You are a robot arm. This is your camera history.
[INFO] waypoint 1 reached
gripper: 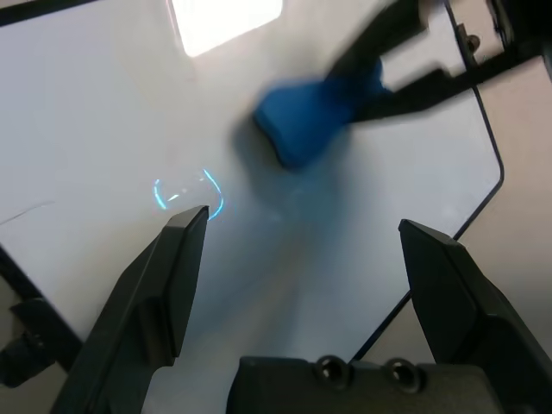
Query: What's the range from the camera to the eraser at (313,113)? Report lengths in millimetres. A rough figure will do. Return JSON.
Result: {"value_mm": 162}
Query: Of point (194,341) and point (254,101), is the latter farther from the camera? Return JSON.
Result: {"value": true}
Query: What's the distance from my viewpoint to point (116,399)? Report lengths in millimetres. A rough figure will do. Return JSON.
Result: {"value_mm": 67}
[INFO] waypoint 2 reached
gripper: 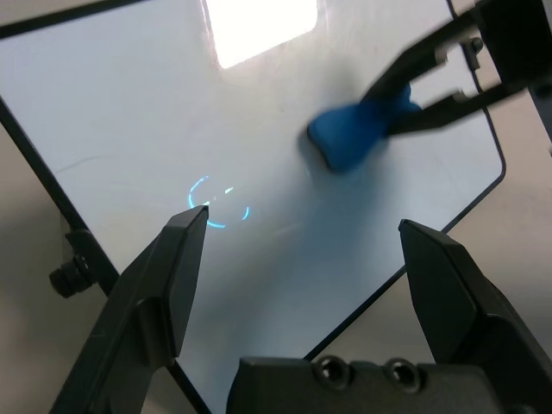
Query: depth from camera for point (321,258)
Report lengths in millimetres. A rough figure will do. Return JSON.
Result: {"value_mm": 202}
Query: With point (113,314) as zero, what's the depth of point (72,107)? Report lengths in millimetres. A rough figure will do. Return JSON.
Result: {"value_mm": 61}
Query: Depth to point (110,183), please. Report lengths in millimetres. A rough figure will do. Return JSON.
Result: {"value_mm": 140}
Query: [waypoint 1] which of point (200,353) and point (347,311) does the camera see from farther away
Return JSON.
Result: {"value": "point (347,311)"}
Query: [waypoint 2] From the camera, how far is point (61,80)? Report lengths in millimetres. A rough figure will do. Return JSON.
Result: {"value_mm": 130}
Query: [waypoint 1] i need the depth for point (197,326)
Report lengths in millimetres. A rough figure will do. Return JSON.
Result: {"value_mm": 143}
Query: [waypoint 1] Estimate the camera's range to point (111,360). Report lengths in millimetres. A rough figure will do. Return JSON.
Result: {"value_mm": 65}
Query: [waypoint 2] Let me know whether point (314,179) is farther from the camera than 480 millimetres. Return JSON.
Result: {"value": false}
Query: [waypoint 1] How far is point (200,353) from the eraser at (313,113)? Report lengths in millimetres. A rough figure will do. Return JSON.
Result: {"value_mm": 119}
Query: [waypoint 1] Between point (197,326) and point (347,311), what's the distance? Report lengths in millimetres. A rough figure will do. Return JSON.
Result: {"value_mm": 87}
